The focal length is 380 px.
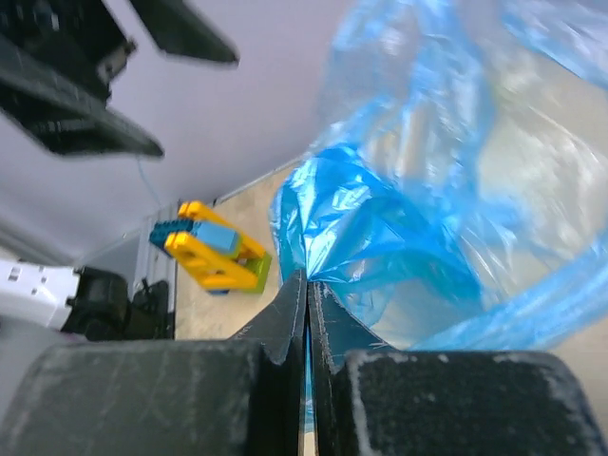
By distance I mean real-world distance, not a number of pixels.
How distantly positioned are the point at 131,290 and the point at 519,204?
25.01 inches

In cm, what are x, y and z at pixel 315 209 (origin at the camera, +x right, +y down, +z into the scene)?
(0.2, -1.1, 16.4)

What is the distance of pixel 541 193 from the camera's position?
1.482ft

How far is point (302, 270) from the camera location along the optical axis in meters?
0.140

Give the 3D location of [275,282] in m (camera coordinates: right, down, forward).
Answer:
(-0.053, 0.071, 0.545)

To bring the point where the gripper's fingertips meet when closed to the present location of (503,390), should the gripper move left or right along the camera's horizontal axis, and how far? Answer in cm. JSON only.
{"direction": "right", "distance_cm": 1.7}

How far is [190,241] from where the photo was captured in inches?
18.30

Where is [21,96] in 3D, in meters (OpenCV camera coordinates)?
(-0.159, -0.075, 0.202)

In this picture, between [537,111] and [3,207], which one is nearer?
[537,111]

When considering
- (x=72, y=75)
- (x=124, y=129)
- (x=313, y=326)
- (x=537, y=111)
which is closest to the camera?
(x=313, y=326)

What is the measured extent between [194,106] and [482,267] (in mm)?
512

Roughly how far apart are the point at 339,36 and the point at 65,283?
1.763 ft

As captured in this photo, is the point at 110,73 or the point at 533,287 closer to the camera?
the point at 110,73

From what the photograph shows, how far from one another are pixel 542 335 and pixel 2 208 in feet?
2.883

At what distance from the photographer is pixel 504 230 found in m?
0.444

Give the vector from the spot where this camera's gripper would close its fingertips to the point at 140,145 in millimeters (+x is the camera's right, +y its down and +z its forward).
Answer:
(-93, -66, 54)

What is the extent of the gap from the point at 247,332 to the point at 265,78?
0.610 m

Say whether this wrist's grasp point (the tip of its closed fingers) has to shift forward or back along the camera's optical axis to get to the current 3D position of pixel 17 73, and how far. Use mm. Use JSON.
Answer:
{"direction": "forward", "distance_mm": 30}

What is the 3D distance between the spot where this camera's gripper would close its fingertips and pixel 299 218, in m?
0.028

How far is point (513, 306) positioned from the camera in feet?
1.257

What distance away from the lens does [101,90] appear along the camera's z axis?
24.9 centimetres

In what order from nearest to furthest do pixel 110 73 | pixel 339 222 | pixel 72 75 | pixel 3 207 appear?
pixel 339 222
pixel 72 75
pixel 110 73
pixel 3 207

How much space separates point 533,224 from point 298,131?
43.5 centimetres

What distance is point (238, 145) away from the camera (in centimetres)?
70.2

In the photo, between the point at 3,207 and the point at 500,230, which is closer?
the point at 500,230

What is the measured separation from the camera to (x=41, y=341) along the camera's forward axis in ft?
2.236

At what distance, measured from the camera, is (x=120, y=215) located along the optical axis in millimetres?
760
